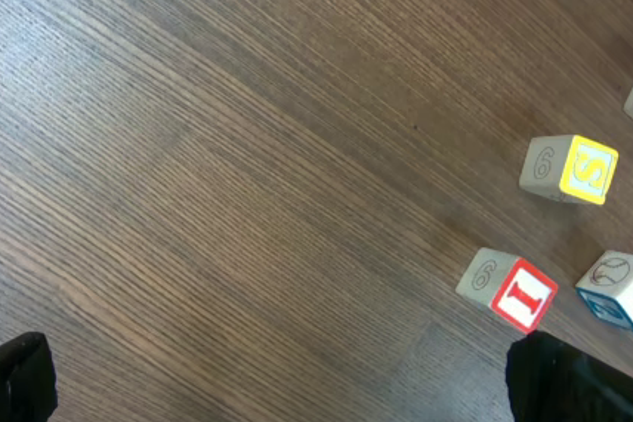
Would the centre of the photo get closer to the yellow-bordered cube at (592, 157) if the yellow-bordered cube at (592, 157) were nudged slightly leftward? Yes
Scanning the photo from top to bottom, do you reach the yellow-bordered cube at (592, 157) after the pale cube at (624, 290)? No
If only the gripper can be moved, which way, right or left, should it go in the camera image to line up with the pale cube at (624, 290)? Right
A curtain is lowered over the photo from its top edge. Which of the yellow-bordered cube at (592, 157) or the pale cube at (624, 290) gets covered first? The yellow-bordered cube
